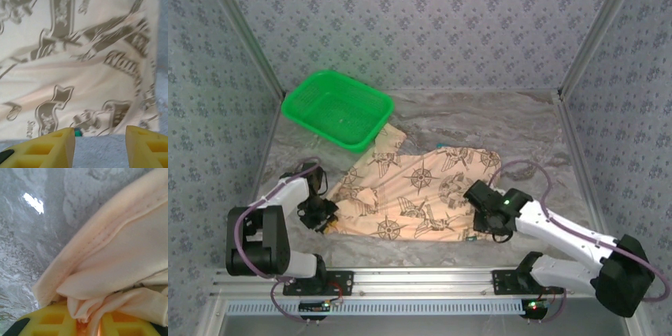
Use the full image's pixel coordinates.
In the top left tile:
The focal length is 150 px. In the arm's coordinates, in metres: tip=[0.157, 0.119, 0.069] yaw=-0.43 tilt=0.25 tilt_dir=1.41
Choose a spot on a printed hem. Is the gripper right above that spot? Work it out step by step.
Printed hem: pixel (102, 115)
Where the gripper would land: (103, 105)
Error right in the picture ≈ -0.002 m
Error up in the picture ≈ -0.010 m
Picture right, in the arm's axes = (cos(yaw), sin(yaw)) = (cos(-0.43), sin(-0.43)) = (0.909, -0.417)
Picture up, in the arm's axes = (-sin(yaw), cos(yaw)) = (0.417, 0.909)
Move = error right × picture right + error up × picture up = -0.002 × (0.909, -0.417) + (-0.010) × (0.417, 0.909) = (-0.006, -0.008) m
Goal = tip + move = (0.157, 0.119) + (-0.006, -0.008) = (0.151, 0.111) m
Distance to move = √((-0.006)² + (-0.008)²) = 0.010 m
Lined up (within 0.02 m)? 0.010 < 0.02, so yes
